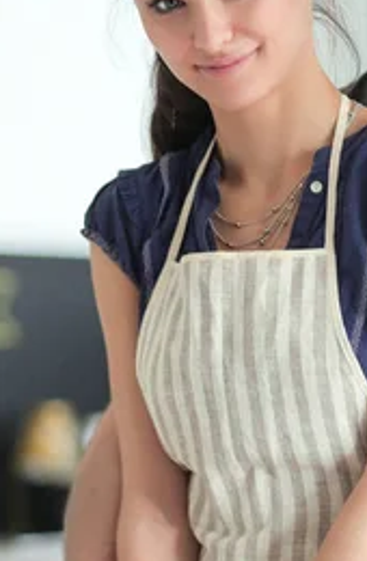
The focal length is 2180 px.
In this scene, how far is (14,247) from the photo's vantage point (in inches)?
171

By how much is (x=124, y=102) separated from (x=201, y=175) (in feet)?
8.76

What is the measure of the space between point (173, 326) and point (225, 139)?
0.15 meters

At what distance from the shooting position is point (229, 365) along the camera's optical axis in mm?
1635

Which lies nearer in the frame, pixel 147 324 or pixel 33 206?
pixel 147 324

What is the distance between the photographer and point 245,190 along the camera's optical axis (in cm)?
171

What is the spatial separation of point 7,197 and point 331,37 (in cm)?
245

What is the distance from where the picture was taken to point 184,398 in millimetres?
1660

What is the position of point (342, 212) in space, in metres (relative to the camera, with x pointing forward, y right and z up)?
(1.62, 0.12, 0.05)

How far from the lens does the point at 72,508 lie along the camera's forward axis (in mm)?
1878

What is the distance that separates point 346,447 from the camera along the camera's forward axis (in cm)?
161

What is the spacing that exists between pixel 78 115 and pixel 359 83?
2.31 metres

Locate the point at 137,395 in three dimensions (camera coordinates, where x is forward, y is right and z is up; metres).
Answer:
(1.75, -0.04, -0.09)

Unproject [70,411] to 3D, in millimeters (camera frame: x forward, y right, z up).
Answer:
(4527, -235, -270)

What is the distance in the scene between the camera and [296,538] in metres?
1.63

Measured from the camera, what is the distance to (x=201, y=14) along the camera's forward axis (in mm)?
1577

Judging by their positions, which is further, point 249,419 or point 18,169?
point 18,169

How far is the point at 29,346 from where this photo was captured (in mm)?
4584

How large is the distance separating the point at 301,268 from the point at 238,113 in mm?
141

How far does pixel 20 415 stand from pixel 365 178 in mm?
2990

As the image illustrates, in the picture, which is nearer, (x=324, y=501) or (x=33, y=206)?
(x=324, y=501)
